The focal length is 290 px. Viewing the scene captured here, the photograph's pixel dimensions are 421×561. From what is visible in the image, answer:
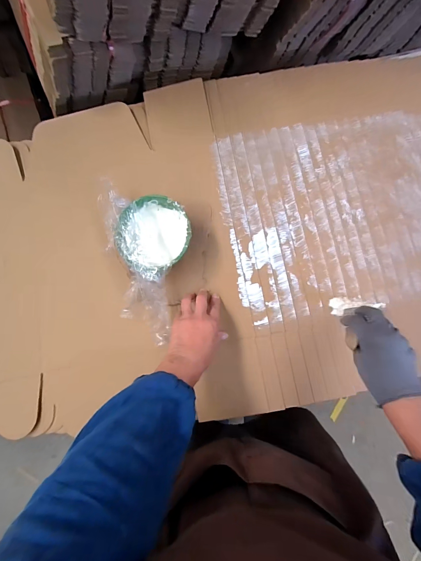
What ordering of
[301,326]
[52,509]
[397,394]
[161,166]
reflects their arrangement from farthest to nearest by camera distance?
1. [161,166]
2. [301,326]
3. [397,394]
4. [52,509]

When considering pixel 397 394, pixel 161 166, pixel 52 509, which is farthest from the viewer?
pixel 161 166

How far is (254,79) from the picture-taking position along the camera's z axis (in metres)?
0.618

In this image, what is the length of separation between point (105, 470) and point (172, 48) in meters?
0.777

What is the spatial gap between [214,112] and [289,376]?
0.550m

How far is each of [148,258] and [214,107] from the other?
0.365 metres

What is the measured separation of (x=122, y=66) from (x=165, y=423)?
0.714 meters

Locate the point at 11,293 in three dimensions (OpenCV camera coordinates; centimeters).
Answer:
(-42.1, 2.8, 60.8)

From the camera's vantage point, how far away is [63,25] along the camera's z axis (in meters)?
0.489

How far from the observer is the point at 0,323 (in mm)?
587

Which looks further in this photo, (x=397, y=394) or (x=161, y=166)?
(x=161, y=166)

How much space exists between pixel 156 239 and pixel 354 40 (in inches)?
30.60

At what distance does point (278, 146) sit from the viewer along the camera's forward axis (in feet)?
1.917

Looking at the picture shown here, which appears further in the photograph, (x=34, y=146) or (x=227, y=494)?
(x=34, y=146)

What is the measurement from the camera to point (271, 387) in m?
0.522

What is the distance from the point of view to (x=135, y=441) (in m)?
0.313

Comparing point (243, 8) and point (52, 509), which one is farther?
point (243, 8)

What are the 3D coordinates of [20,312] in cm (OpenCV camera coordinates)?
(-39.5, 6.6, 59.7)

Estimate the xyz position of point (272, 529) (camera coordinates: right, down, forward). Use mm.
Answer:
(57, 230, 265)

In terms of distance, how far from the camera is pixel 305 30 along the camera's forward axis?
65.7 centimetres

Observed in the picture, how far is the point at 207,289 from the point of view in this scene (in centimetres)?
54.6

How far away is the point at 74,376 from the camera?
0.648 metres

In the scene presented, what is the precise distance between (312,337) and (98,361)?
0.504m
